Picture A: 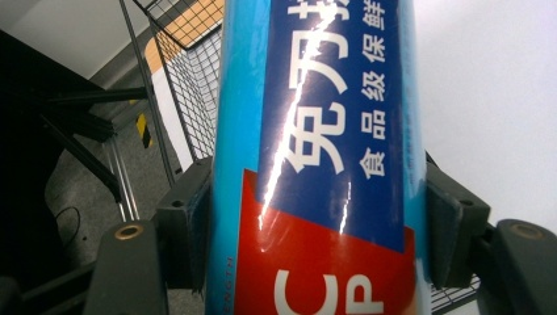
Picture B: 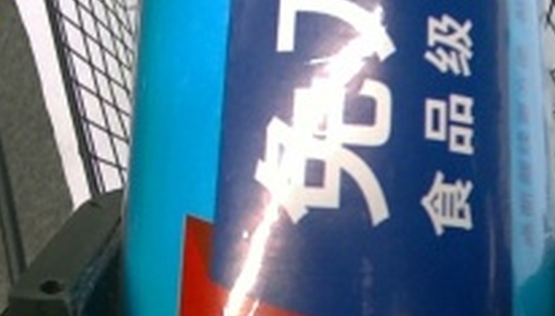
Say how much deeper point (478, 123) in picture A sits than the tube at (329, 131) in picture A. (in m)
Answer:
0.169
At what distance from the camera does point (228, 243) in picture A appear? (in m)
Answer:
0.067
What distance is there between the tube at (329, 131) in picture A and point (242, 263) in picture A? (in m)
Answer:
0.035
